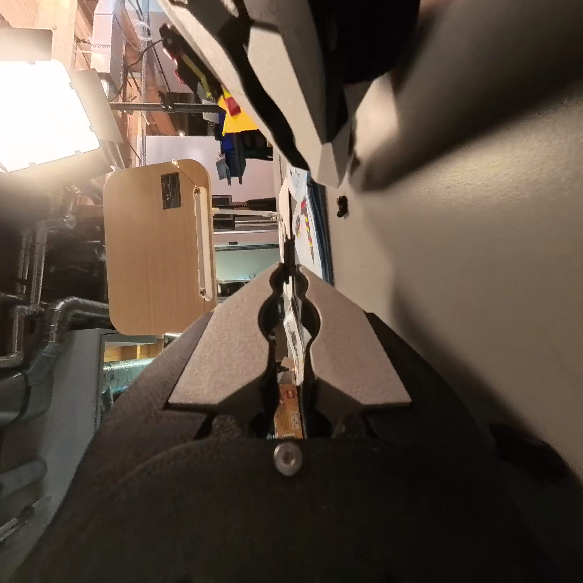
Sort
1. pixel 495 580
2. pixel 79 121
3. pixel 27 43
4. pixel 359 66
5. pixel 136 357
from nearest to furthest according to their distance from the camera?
pixel 495 580 → pixel 359 66 → pixel 27 43 → pixel 79 121 → pixel 136 357

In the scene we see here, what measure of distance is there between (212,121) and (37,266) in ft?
7.36

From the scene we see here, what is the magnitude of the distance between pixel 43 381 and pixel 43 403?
0.20m

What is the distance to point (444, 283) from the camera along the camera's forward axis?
8.6 centimetres

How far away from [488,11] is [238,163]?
2.63 metres

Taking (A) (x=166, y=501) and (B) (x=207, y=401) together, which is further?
(B) (x=207, y=401)

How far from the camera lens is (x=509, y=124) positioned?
62mm

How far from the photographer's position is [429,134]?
90mm

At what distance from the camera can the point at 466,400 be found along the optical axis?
0.262 feet

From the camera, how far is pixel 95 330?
255.5 cm

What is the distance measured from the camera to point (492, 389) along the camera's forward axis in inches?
2.80

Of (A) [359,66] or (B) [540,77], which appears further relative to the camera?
(A) [359,66]

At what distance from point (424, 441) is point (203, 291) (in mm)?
446

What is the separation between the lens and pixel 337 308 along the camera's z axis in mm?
98

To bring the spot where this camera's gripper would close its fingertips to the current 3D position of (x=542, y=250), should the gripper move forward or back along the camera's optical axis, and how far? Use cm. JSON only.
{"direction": "back", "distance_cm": 9.6}

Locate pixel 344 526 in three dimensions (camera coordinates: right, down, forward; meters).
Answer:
(0.009, 0.040, 0.042)

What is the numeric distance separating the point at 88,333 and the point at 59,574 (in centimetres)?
327.6

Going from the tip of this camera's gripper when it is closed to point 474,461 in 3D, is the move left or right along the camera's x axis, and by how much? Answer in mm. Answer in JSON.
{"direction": "right", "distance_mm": 40}

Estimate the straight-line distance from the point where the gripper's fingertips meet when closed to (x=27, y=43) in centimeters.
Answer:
92.2

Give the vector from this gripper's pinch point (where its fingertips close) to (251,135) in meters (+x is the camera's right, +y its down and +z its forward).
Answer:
(-0.394, -1.538, 2.280)

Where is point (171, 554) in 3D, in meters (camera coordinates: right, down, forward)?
(-0.019, 0.042, 0.039)

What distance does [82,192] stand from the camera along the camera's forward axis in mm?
2865

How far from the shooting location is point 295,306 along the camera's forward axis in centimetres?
41.3

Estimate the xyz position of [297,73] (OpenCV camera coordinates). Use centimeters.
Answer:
(0.2, -6.9, 7.7)

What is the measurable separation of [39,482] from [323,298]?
11.778ft

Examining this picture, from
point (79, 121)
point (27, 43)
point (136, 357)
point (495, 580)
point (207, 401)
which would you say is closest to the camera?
point (495, 580)
